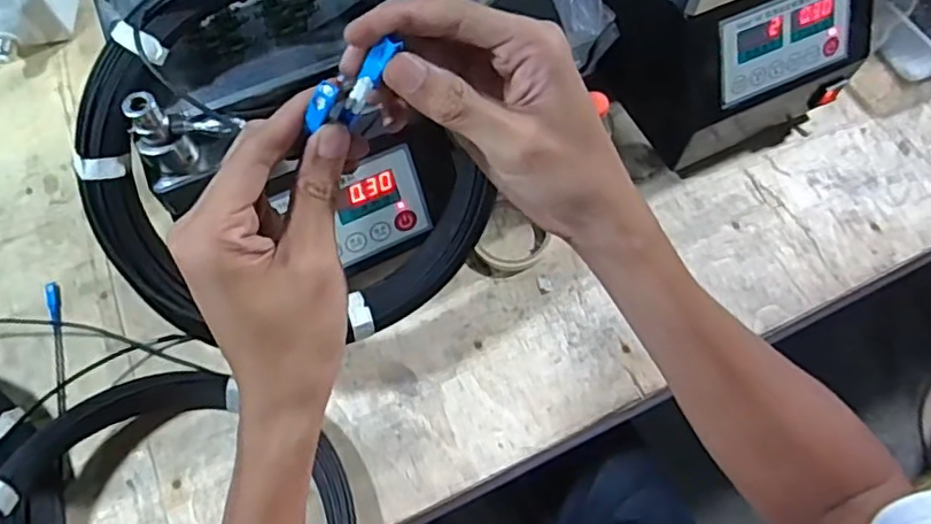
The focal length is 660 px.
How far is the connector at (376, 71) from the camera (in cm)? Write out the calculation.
Opposite edges: (393, 37), (350, 109)
Real span ≈ 3.5 cm
Span in pixels = √((393 − 350)² + (109 − 37)²) = 84 px
Distance from the camera = focal length × real span ÷ span in pixels = 660 × 3.5 ÷ 84 = 27.5 cm
